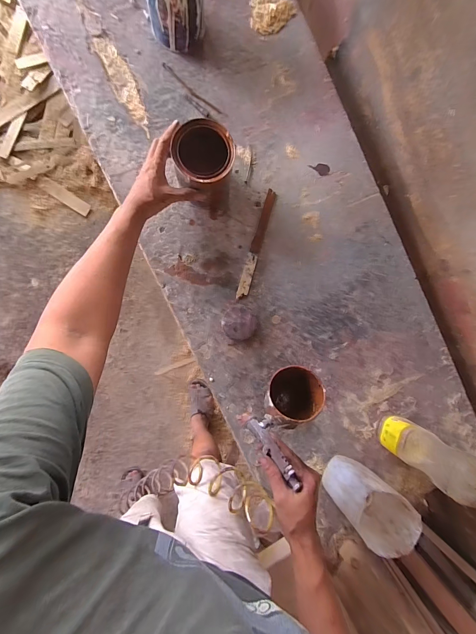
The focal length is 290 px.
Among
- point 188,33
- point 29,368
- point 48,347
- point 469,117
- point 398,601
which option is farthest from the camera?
point 398,601

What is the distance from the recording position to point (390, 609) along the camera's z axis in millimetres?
1208

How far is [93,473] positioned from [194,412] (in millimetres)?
542

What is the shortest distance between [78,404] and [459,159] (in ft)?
2.489

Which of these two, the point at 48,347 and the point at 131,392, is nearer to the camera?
the point at 48,347

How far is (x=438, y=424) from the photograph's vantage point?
69.9 cm

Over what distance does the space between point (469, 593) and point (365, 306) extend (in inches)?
56.05

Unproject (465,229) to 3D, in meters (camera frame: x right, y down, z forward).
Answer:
(0.475, -0.183, 0.596)

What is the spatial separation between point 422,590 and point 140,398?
147.2 cm

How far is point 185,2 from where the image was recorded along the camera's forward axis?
0.517 meters

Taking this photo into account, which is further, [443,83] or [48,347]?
[443,83]

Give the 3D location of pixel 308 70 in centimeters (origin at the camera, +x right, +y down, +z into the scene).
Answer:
(16.0, -55.5, 64.2)

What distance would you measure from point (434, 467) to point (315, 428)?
231 mm

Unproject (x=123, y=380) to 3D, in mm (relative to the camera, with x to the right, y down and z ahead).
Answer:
(-539, 296, 1341)

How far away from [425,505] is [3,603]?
196.1cm

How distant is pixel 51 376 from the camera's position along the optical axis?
0.287 meters

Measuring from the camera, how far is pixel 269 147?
2.097ft

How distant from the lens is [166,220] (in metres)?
0.613

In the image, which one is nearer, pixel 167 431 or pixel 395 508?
pixel 395 508

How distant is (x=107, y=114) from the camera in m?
0.599

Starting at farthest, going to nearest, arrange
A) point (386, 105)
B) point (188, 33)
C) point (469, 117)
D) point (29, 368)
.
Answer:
point (386, 105) → point (188, 33) → point (469, 117) → point (29, 368)

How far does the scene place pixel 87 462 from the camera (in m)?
1.298

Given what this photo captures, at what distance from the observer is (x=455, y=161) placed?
56.2cm
